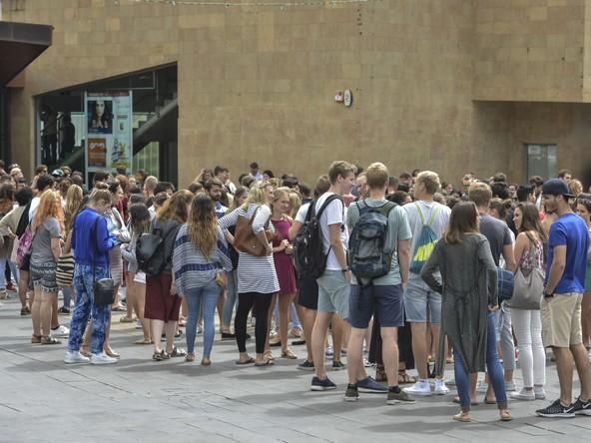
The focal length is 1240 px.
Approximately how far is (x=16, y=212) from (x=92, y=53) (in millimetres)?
15208

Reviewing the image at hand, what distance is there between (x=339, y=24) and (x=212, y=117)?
389cm

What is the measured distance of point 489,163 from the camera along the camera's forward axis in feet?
100

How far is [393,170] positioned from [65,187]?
39.8 feet

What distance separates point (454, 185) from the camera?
2954 centimetres

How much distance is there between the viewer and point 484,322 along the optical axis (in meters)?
9.87

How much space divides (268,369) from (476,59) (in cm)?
1899

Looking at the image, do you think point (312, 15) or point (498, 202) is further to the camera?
point (312, 15)

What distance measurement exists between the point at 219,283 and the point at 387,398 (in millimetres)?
2671

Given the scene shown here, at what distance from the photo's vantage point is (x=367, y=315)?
35.0ft

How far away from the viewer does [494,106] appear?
30648mm

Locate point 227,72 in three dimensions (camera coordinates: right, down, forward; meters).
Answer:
(-1.62, -3.53, 29.39)

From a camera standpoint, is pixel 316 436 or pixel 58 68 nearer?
pixel 316 436

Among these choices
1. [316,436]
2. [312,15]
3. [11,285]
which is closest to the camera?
[316,436]

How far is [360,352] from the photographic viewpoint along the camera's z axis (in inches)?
421

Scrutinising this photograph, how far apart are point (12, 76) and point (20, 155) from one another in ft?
7.20

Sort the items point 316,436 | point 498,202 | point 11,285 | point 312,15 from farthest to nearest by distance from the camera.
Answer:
point 312,15 → point 11,285 → point 498,202 → point 316,436

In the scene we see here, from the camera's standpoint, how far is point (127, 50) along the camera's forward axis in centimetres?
3082

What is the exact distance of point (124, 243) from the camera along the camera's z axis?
47.9 ft

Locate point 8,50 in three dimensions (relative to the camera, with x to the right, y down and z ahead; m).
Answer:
(-6.54, -3.90, 28.35)

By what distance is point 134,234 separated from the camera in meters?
14.2

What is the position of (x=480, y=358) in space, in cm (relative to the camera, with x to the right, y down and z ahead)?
(147, 109, 986)

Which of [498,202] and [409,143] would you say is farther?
[409,143]
